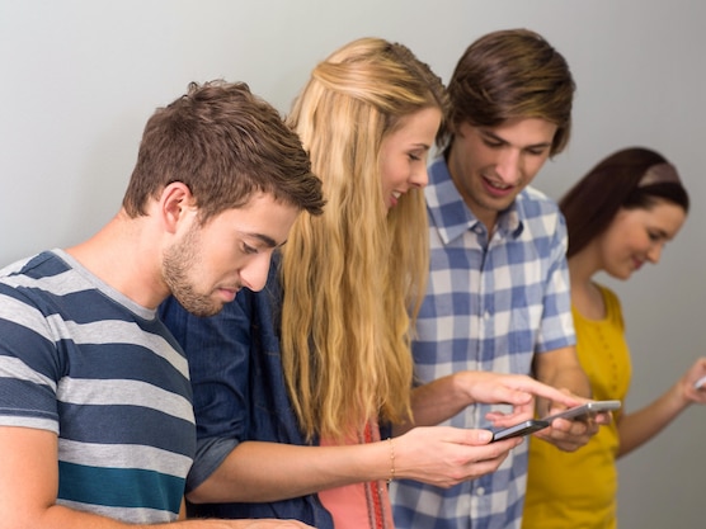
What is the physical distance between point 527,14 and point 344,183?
3.48 feet

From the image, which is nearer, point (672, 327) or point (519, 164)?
point (519, 164)

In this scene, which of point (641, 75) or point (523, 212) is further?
point (641, 75)

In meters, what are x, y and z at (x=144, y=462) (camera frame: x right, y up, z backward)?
(-0.25, -0.24, -1.30)

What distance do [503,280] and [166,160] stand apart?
3.24 feet

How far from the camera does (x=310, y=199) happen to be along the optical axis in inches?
53.3

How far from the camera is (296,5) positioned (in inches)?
74.4

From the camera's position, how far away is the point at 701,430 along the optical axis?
352cm

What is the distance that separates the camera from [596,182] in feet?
8.53

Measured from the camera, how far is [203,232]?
1293 mm

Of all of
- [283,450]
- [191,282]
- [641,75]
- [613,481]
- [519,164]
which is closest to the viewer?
[191,282]

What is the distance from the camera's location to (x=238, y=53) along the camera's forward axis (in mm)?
1778

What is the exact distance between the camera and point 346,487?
1725 mm

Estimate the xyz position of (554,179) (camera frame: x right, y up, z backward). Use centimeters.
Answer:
(51, 22, -278)

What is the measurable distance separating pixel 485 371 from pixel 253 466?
2.11 feet

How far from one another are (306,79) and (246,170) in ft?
2.24

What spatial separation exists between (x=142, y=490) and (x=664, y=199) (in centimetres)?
170

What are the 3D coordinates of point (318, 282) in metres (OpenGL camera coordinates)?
(-0.05, -0.03, -1.64)

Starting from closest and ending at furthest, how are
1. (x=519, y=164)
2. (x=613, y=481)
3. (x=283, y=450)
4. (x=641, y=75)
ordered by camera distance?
(x=283, y=450) → (x=519, y=164) → (x=613, y=481) → (x=641, y=75)

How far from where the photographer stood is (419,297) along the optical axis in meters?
1.90

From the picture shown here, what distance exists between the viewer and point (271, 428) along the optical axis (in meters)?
1.66

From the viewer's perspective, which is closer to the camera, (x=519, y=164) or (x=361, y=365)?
(x=361, y=365)

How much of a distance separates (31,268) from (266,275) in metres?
0.29
